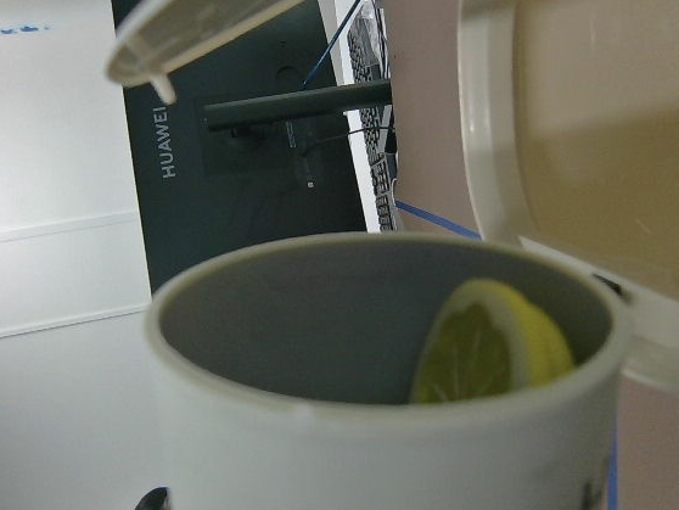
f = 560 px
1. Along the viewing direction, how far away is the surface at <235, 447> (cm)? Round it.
8 cm.
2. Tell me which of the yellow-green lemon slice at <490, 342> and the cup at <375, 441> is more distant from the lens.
The yellow-green lemon slice.
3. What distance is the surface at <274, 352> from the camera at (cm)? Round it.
14 cm.
